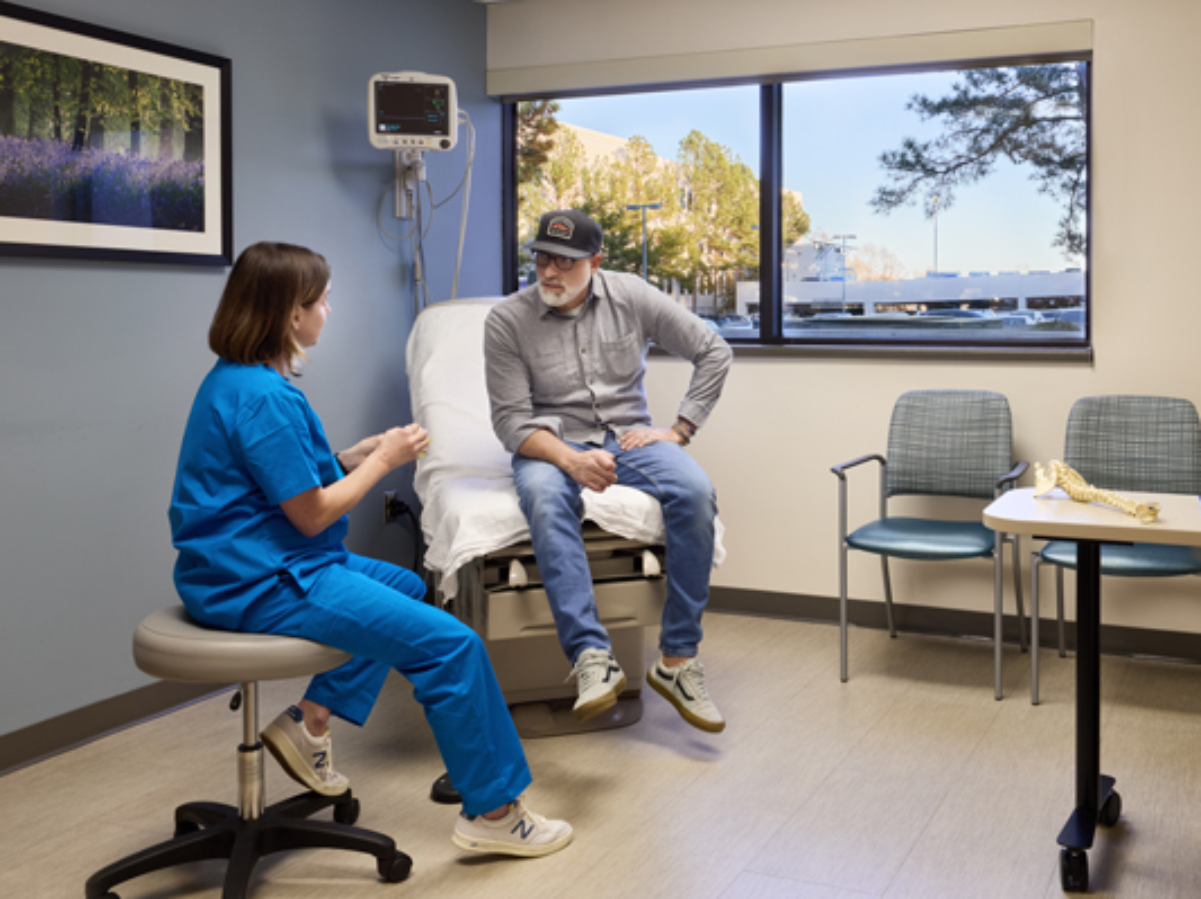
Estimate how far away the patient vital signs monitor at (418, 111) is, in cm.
407.8
